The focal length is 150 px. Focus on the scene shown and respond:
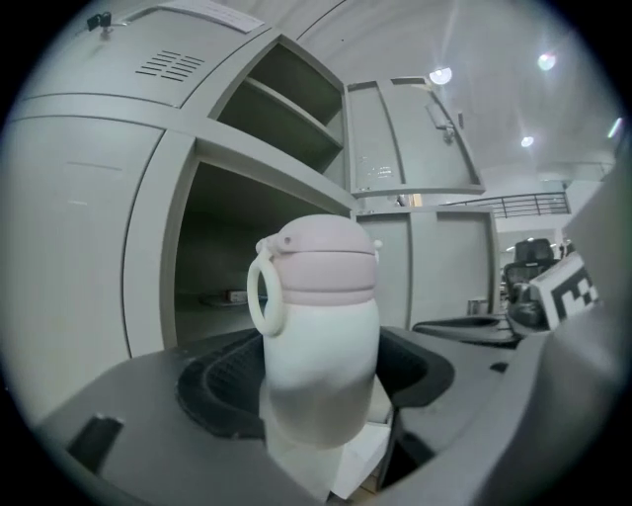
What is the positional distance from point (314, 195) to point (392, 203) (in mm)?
140

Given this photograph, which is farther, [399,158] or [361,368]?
[399,158]

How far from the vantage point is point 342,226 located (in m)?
0.063

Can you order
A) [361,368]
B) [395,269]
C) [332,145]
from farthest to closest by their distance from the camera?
[332,145] > [395,269] > [361,368]

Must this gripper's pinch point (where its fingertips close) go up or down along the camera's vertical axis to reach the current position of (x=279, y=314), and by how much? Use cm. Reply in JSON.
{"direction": "up", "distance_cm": 3.0}

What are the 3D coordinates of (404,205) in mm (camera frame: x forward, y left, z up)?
(229, -150, 84)

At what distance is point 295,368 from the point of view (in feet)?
0.174

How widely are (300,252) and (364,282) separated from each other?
0.100 ft

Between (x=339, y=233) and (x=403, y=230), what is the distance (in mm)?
218

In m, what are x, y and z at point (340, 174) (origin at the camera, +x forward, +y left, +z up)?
(0.334, -0.055, 0.193)

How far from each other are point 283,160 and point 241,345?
0.602 ft

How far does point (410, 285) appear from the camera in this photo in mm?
213

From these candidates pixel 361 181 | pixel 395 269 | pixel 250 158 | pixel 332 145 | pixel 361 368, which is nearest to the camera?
pixel 361 368

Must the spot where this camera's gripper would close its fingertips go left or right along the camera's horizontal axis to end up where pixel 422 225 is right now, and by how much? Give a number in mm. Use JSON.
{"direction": "right", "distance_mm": 158}

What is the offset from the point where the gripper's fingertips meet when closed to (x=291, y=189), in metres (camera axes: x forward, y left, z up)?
(0.077, 0.042, 0.139)

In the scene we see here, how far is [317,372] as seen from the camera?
5.2 centimetres

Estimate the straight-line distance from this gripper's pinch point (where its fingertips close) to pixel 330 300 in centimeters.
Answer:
6.5

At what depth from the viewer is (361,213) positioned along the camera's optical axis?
24.8 centimetres

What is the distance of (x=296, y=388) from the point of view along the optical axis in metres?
0.053

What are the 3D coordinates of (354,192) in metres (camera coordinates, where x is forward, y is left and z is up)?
(0.258, -0.067, 0.113)

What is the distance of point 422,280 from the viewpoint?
20.0 cm

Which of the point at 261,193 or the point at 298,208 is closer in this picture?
the point at 261,193

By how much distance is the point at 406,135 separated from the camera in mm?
234

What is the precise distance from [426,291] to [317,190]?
221 millimetres

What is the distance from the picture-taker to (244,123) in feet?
0.879

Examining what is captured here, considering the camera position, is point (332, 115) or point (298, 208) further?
point (332, 115)

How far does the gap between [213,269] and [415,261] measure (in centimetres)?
53.9
